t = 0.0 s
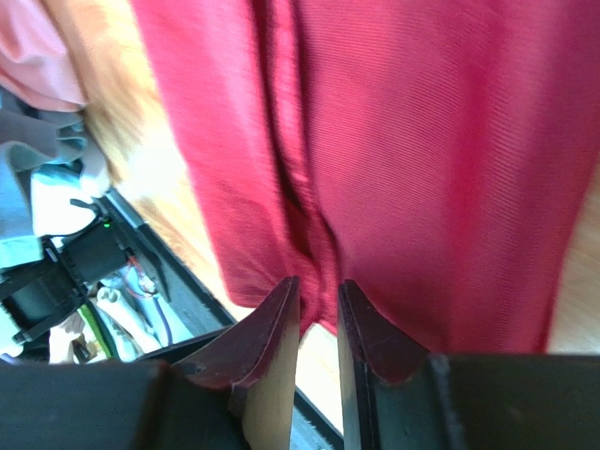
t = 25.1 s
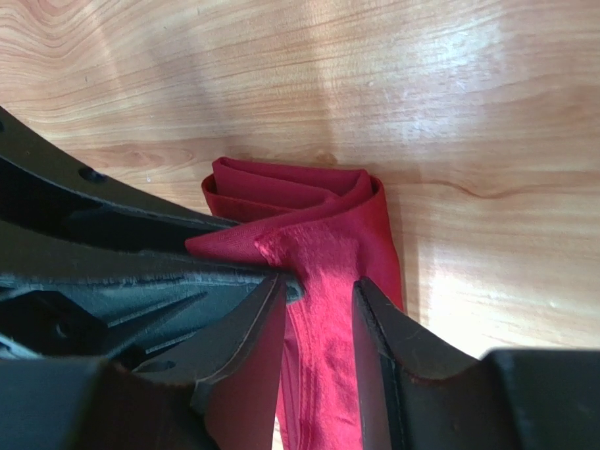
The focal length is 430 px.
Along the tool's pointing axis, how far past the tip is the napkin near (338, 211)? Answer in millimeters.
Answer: It's 18 mm.
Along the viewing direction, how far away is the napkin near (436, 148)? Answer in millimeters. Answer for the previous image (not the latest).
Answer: Roughly 97 mm from the viewpoint.
